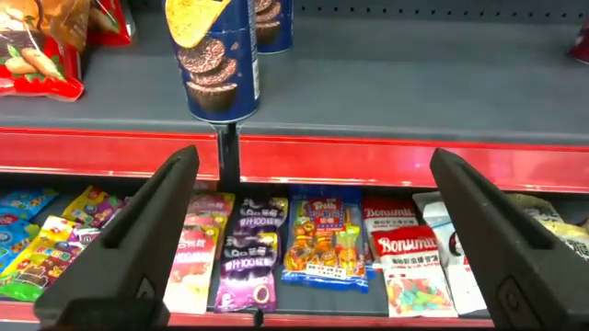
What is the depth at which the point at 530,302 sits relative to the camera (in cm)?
7.4

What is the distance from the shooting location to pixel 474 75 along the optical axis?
0.335 metres

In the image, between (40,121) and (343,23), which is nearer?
(40,121)

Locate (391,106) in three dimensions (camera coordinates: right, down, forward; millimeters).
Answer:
(91, -60, 282)

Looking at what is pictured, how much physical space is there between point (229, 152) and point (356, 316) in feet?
1.456

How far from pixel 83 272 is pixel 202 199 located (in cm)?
66.1

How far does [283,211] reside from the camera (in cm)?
67.7

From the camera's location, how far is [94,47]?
379mm

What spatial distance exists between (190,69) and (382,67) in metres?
0.219

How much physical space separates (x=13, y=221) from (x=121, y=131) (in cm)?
64.0

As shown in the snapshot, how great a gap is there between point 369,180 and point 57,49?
31.3 centimetres

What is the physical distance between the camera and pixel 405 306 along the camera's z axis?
55.8 centimetres

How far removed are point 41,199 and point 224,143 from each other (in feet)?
2.342

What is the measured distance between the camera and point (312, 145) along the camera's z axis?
247 mm

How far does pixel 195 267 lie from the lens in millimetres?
594

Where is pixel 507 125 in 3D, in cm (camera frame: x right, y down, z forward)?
(18.5, -3.9, 26.0)

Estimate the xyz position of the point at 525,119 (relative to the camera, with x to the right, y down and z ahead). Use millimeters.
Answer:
(207, -45, 267)

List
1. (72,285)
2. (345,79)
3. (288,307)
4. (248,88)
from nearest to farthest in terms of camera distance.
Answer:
(72,285), (248,88), (345,79), (288,307)

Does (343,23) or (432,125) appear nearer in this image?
(432,125)

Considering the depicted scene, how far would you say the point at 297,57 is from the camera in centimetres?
36.3

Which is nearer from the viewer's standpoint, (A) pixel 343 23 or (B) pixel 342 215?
(A) pixel 343 23

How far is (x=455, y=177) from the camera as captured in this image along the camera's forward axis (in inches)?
4.36

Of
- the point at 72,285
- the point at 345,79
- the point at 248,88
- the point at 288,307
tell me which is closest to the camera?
the point at 72,285
